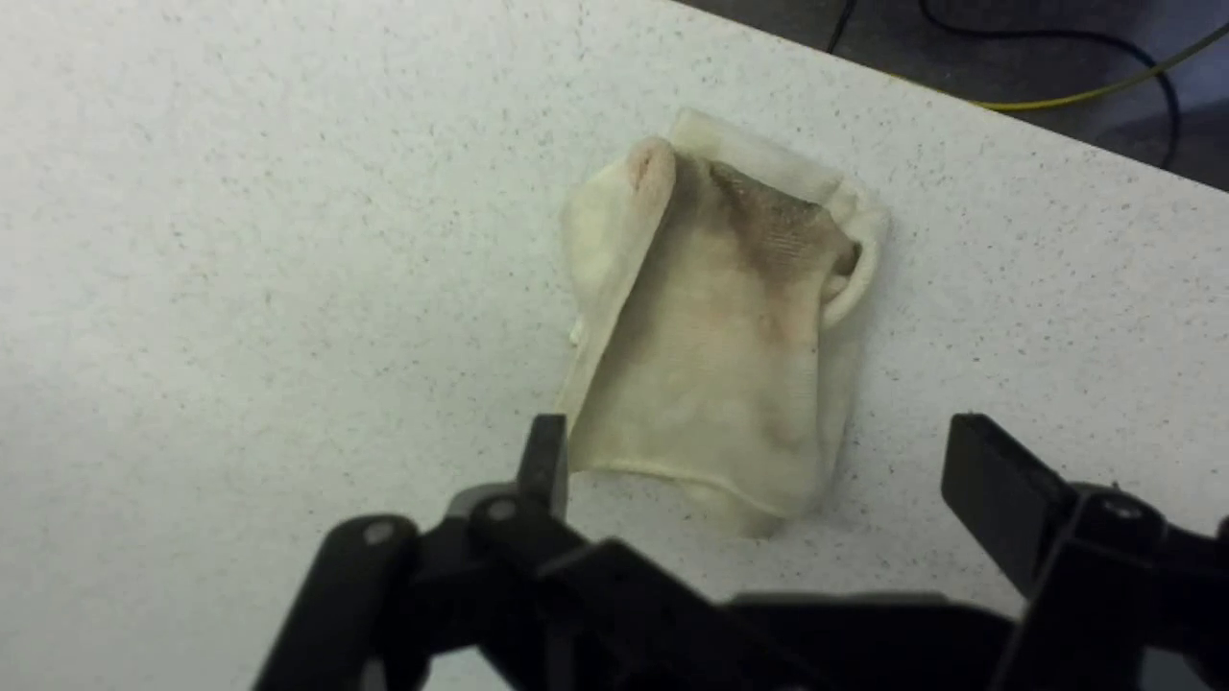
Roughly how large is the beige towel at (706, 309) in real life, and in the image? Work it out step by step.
True span ≈ 15.3 cm
Edges: (670, 478), (744, 134)
Span in the image = √((744 − 670)² + (478 − 134)²) = 352 px
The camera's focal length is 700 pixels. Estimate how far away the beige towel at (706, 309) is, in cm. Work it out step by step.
Depth = focal length × true span ÷ span in the image = 700 × 15.3 ÷ 352 = 30.4 cm
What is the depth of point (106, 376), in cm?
34.8
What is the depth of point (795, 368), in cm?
27.6
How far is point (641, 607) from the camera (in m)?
0.086
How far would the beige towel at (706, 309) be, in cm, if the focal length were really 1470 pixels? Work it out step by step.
Depth = focal length × true span ÷ span in the image = 1470 × 15.3 ÷ 352 = 63.9 cm
